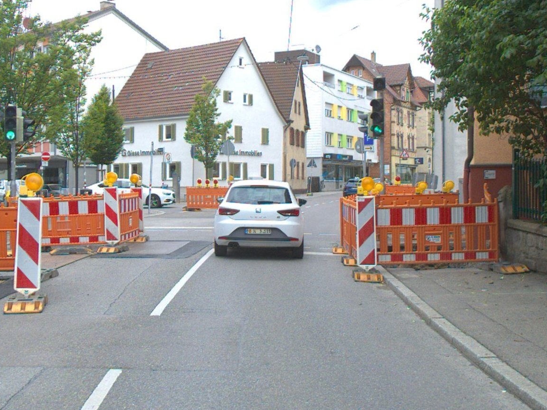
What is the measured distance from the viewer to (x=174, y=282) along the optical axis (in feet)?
36.2

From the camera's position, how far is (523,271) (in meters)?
12.1

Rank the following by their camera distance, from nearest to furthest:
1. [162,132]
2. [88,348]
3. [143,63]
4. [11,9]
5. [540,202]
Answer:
[88,348] → [540,202] → [11,9] → [162,132] → [143,63]

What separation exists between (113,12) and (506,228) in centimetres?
4938

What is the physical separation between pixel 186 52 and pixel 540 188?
156 feet

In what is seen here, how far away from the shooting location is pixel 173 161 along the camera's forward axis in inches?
1796

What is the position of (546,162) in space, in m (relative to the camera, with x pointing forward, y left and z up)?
(11.97, -4.16, 0.63)

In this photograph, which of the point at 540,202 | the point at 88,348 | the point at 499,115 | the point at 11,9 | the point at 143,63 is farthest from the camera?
the point at 143,63

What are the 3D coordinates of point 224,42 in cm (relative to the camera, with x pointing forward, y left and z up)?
(5501, 353, 1127)

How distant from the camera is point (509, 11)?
30.3 ft

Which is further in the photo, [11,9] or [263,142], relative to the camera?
[263,142]

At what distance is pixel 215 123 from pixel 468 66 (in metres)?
41.5

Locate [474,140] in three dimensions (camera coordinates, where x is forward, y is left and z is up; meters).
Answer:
(14.86, -3.83, 1.19)

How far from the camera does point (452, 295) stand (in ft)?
32.6

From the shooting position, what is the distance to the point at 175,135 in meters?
51.5

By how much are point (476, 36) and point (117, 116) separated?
39691mm

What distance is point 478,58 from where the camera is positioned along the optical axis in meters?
10.2

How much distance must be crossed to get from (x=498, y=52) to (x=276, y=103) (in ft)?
180

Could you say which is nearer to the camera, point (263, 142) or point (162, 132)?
point (162, 132)

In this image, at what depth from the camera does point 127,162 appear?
54.8 meters

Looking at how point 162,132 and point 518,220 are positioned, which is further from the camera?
point 162,132

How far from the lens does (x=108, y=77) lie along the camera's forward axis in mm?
57427

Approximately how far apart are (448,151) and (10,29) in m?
21.8
